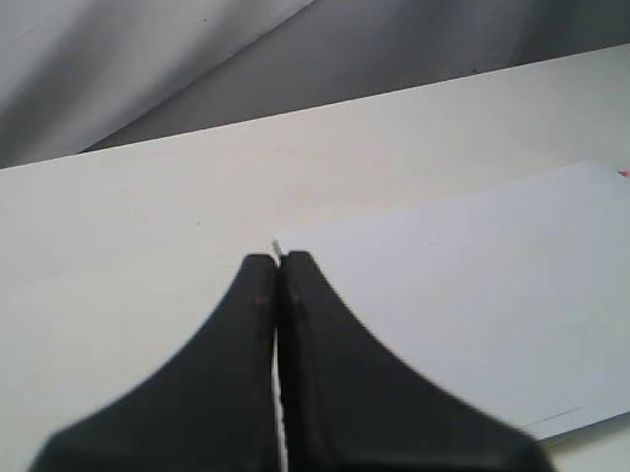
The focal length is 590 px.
Are my fingertips within 200mm of the paper at <493, 298>? Reply YES or NO.

NO

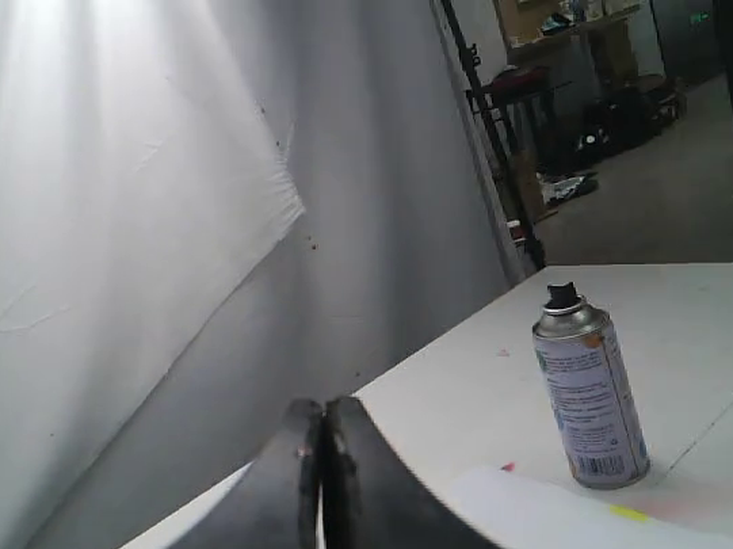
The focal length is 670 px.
Are my fingertips within 700mm of the spray can? Reply YES or NO.

YES

